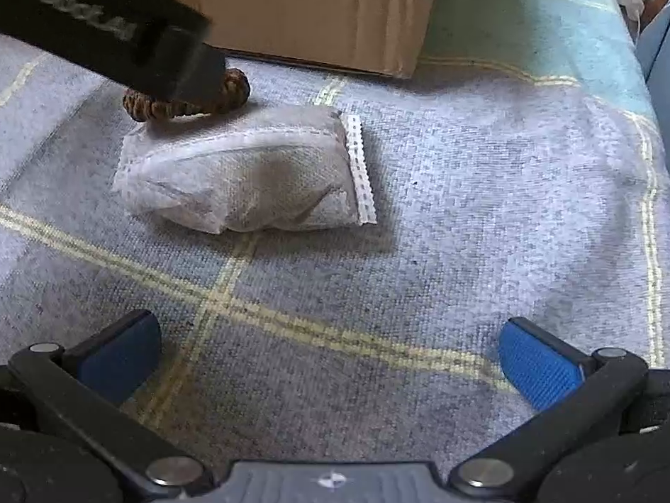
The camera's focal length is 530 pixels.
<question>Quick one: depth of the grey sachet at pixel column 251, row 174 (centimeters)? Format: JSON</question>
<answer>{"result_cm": 17.1}</answer>
